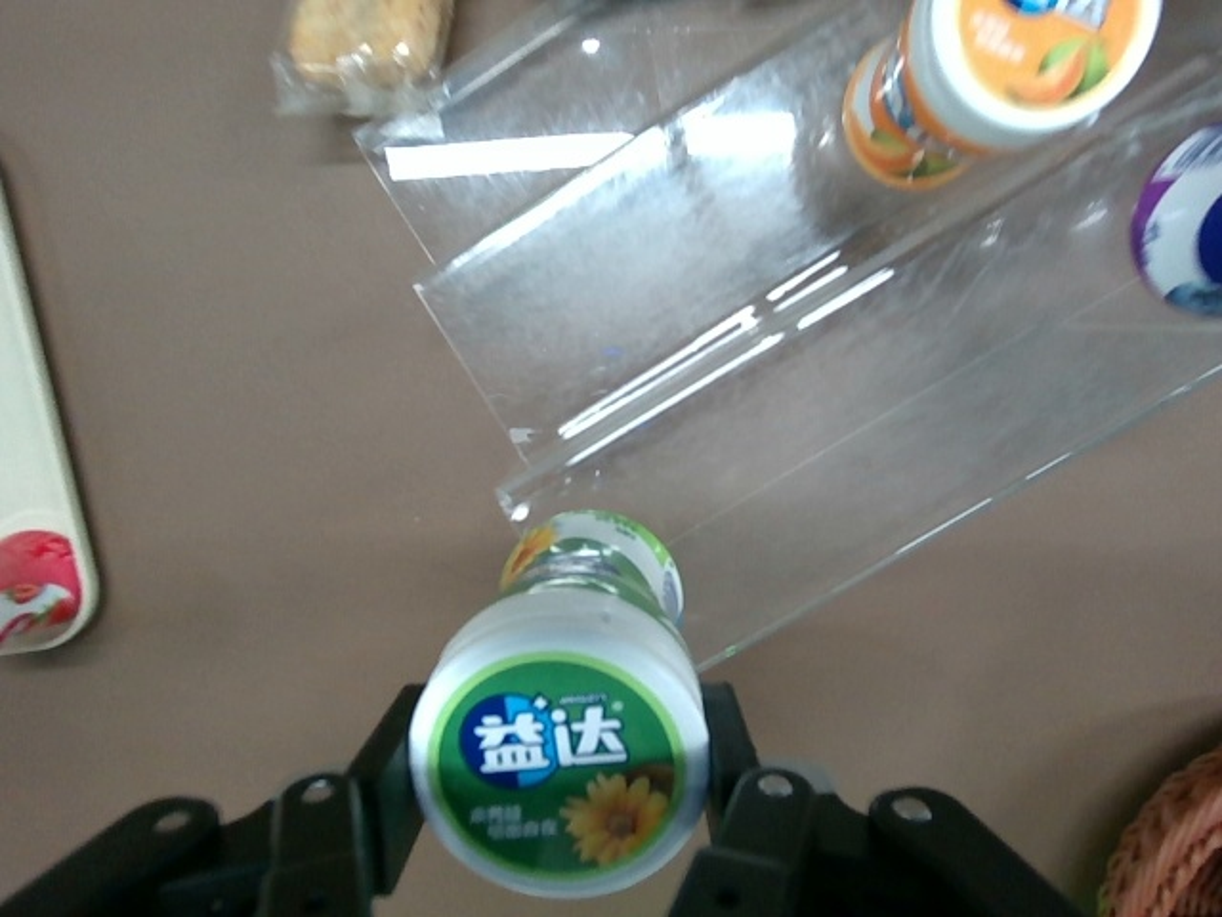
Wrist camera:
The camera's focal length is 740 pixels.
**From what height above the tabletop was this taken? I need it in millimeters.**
360mm

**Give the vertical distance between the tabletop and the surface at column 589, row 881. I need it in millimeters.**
243mm

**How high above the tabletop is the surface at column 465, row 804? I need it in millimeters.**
243mm

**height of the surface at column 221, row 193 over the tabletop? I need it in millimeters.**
0mm

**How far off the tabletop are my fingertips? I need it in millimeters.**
215mm

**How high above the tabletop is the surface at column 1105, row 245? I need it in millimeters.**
142mm

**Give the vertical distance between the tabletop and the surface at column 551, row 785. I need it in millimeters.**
243mm

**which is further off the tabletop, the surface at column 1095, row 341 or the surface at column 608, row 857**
The surface at column 608, row 857

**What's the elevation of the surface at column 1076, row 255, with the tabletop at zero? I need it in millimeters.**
142mm

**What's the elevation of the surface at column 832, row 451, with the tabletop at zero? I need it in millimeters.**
139mm

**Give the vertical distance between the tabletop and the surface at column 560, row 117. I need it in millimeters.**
0mm

